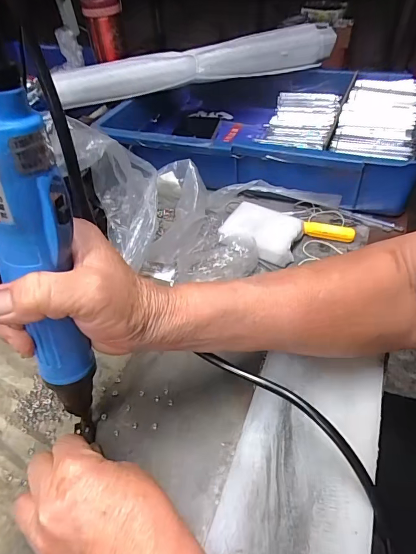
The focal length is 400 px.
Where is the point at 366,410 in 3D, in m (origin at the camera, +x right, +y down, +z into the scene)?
(0.118, 0.100, 0.295)

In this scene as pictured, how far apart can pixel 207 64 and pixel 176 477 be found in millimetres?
537

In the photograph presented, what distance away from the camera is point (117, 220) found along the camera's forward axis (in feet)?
1.383

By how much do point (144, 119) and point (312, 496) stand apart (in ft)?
1.807

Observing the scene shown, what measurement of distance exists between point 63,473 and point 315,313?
17.8cm

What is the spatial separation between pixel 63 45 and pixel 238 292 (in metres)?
0.641

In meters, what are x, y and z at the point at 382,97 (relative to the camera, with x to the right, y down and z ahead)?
(0.239, -0.245, 0.541)

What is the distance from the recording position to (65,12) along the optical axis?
61.79 inches

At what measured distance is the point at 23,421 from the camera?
317mm

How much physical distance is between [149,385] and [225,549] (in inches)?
5.24

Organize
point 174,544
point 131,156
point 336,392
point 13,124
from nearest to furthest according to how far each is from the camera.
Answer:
point 13,124, point 174,544, point 336,392, point 131,156

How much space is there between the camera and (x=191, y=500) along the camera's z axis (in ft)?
0.886

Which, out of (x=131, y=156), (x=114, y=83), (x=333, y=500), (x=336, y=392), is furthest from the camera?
(x=114, y=83)

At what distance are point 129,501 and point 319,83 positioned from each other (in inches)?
24.47

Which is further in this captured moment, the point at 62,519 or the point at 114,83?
the point at 114,83

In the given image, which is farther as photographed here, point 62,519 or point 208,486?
point 208,486

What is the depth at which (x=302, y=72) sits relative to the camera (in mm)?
607

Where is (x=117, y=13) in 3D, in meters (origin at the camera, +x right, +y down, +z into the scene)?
(-0.137, -0.398, 0.597)

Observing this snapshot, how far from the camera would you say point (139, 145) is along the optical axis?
50.0 centimetres

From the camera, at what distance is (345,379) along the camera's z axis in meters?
0.316

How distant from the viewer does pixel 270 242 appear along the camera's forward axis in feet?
1.386

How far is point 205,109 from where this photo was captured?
2.316ft

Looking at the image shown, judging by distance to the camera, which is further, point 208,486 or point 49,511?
point 208,486
